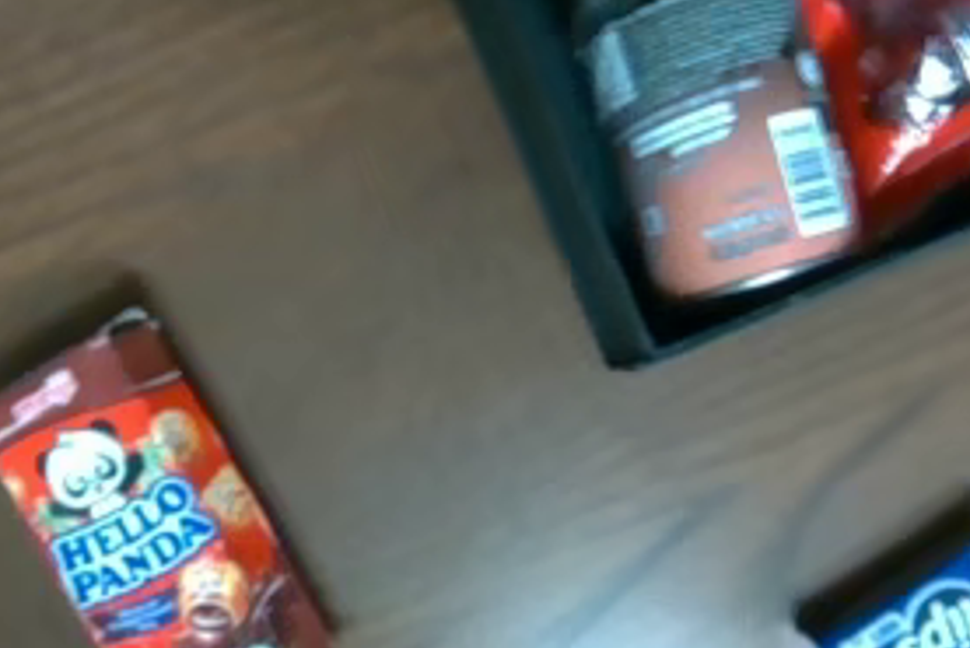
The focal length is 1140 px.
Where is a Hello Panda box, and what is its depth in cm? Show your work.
Pixel: (103, 439)
Endpoints: (64, 590), (251, 487)
Size in pixels = sqrt((251 - 64)**2 + (590 - 487)**2) = 213 px
Actual size ~ 7.3 cm
Distance from the camera = focal length * actual size / size in pixels = 1140 * 7.3 / 213 = 39.1 cm
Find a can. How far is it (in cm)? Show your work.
Pixel: (702, 61)
Endpoints: (610, 137), (819, 82)
Size in pixels = sqrt((819 - 610)**2 + (137 - 82)**2) = 216 px
Actual size ~ 6.2 cm
Distance from the camera = focal length * actual size / size in pixels = 1140 * 6.2 / 216 = 32.7 cm
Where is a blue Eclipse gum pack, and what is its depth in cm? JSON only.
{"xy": [950, 614], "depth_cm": 37.7}
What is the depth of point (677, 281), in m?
0.345
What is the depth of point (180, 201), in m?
0.422
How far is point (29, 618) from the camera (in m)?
0.438
